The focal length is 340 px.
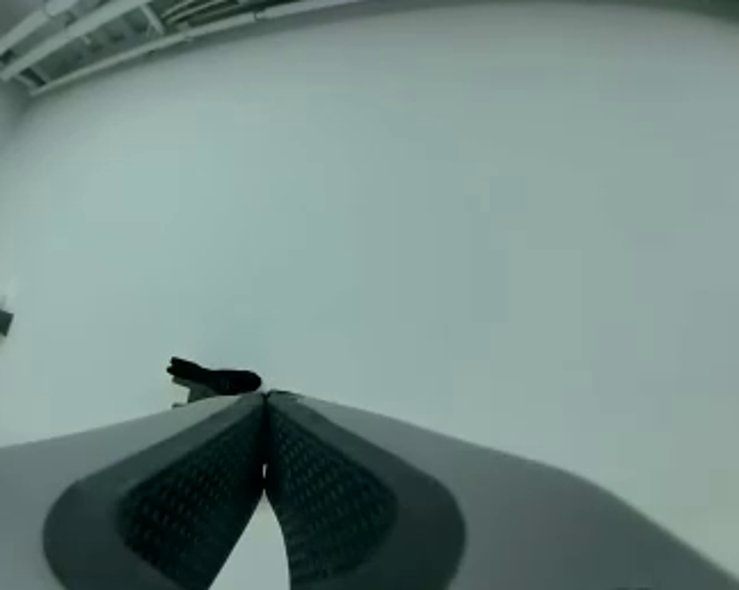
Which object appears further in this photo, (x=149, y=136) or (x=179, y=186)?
(x=149, y=136)

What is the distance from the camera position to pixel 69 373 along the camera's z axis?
845 millimetres

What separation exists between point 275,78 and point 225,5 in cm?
59.0

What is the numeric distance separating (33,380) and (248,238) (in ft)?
3.075

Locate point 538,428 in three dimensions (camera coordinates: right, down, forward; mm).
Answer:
(348, 275, 711)

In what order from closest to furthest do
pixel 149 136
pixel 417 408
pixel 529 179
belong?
1. pixel 417 408
2. pixel 529 179
3. pixel 149 136

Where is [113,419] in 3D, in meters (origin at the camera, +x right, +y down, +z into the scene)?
(-0.679, 0.387, 0.793)

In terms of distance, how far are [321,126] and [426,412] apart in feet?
2.814

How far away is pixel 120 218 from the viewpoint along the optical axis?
101.1 centimetres

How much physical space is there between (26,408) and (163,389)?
0.620 metres

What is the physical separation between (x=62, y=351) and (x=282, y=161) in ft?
3.217

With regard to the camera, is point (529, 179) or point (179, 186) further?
point (179, 186)

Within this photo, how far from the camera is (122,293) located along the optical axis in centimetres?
91.1

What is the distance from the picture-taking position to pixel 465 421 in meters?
0.733

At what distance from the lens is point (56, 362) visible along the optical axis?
2.821ft

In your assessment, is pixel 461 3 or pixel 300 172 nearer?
pixel 300 172

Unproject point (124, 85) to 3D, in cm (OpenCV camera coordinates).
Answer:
(-126.7, -109.8, 130.0)

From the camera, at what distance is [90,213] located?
3.410ft

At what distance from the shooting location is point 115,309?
897 mm

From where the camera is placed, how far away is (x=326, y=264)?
86.8 centimetres

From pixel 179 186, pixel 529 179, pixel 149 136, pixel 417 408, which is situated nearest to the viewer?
pixel 417 408

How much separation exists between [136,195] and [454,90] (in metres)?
1.176

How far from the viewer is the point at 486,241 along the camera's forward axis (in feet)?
2.758
